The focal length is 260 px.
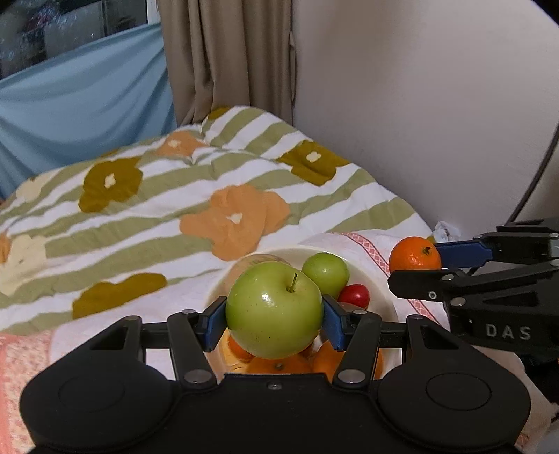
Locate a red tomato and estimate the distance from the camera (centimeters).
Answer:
(355,295), 25.7 centimeters

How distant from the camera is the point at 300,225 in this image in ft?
2.13

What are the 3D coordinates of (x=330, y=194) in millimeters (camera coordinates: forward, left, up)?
(715, -156, 136)

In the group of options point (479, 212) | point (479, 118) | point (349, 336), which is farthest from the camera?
point (479, 212)

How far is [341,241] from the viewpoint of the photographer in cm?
36.1

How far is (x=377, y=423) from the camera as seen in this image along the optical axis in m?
0.04

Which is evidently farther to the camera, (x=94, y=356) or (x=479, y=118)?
(x=479, y=118)

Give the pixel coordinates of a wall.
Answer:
(419, 105)

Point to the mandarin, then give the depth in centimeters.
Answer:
[415, 254], 14.8 centimeters

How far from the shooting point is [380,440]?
0.04m

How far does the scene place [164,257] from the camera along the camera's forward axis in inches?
21.93

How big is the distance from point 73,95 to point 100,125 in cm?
23.8

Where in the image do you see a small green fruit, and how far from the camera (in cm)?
(326, 273), 25.9 cm

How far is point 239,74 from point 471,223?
1119 millimetres

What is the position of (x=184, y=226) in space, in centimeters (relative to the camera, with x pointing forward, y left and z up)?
(62.8, 22.5, 4.1)

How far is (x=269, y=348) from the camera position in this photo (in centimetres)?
11.9

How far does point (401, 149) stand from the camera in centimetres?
84.9

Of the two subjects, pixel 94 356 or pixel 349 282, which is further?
pixel 349 282

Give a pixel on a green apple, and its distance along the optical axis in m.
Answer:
(274,309), 0.118 m

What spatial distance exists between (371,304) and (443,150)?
0.72m

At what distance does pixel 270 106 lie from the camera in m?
1.29

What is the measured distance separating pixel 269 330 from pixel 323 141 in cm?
125.1
